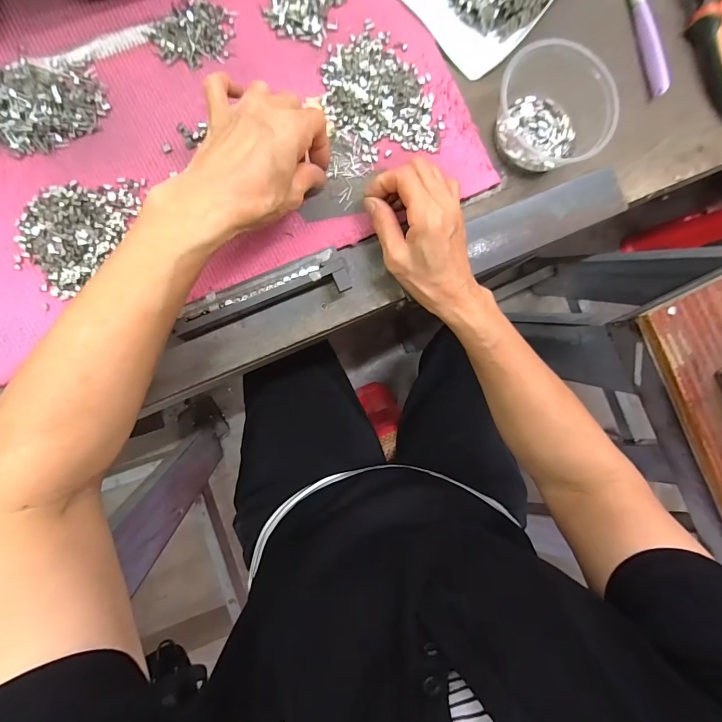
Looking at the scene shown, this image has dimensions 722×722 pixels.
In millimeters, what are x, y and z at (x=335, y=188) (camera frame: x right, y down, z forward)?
(-23, -156, 337)

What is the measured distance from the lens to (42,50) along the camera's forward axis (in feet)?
1.028

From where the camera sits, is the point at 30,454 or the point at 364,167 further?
the point at 364,167

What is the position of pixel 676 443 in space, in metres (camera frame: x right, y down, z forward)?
(0.385, 0.101, 0.456)

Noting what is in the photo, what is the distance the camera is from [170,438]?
97.7cm

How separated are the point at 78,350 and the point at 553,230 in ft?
1.306

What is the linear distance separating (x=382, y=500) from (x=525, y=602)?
0.628 ft

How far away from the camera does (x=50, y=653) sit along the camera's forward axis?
0.162 meters

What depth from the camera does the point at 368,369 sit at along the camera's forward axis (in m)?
1.066

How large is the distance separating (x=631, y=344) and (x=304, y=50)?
18.79 inches

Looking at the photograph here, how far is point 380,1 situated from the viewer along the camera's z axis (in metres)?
0.351

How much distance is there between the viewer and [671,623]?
213mm

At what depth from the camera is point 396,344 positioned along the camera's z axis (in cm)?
107.7

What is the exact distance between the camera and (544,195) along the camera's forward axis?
0.367m

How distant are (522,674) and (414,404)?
17.24 inches

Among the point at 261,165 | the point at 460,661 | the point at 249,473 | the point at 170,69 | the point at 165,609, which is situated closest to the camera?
the point at 460,661

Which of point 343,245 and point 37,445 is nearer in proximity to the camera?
point 37,445

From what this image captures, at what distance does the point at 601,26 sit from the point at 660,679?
560mm

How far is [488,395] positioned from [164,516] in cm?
63.6

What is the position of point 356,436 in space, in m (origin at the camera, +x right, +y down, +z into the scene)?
(-0.007, 0.113, 0.557)

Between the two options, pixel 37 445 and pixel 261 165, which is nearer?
pixel 37 445

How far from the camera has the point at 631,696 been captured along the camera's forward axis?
175 millimetres

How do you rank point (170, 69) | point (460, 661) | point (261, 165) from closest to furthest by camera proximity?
point (460, 661) < point (261, 165) < point (170, 69)
